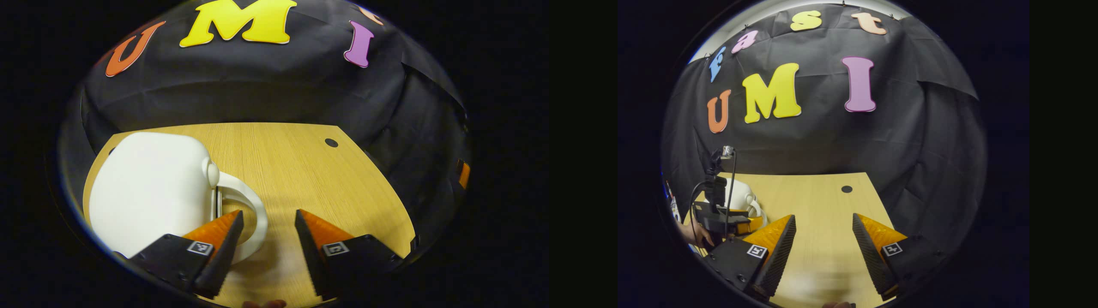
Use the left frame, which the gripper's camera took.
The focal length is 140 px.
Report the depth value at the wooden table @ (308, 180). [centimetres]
34.0
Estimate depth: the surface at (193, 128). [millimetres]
417
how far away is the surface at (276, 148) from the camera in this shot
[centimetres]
41.4
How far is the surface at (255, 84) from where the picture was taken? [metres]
0.384
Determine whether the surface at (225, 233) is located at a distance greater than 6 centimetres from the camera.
Yes
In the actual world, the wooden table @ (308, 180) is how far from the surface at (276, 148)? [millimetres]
149
